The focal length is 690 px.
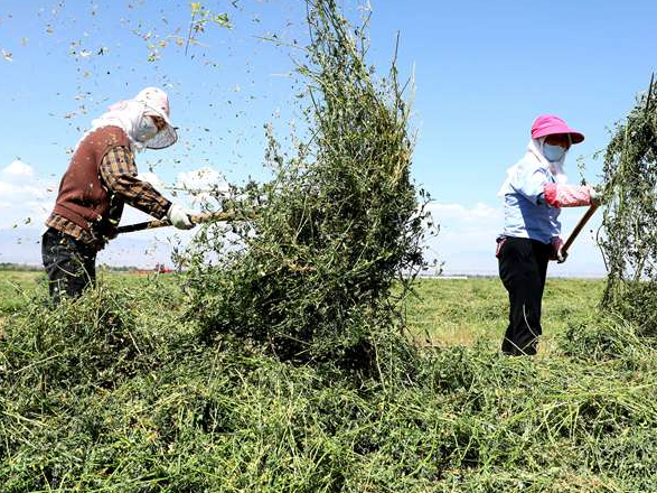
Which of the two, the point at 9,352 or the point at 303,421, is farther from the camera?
the point at 9,352

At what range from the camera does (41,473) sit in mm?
2990

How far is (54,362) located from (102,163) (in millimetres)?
1266

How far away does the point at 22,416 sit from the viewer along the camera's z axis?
11.0ft

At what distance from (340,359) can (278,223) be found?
842 mm

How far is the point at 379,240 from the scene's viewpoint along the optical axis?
13.0ft

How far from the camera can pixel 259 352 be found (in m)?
3.89

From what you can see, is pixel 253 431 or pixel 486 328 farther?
pixel 486 328

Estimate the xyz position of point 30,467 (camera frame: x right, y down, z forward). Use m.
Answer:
(-1.27, 0.95, 2.99)

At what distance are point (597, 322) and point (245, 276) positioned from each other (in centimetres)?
260

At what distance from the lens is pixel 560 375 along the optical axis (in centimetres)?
400

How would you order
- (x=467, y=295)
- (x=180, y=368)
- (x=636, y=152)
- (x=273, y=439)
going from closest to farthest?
(x=273, y=439) → (x=180, y=368) → (x=636, y=152) → (x=467, y=295)

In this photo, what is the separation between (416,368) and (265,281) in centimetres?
99

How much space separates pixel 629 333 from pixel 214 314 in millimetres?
2783

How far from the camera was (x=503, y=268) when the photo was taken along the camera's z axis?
197 inches

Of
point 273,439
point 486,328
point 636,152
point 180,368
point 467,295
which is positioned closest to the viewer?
point 273,439

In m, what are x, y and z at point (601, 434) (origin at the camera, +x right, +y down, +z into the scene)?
(1.37, 0.94, 3.40)

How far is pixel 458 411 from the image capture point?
3642 millimetres

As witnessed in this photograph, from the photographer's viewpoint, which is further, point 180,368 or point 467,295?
point 467,295

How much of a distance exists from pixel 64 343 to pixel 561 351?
3.30m

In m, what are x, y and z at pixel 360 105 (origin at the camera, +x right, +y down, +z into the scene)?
(0.19, -0.81, 4.05)

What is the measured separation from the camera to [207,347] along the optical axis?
3894mm

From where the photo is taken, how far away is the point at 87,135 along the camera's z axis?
14.5ft
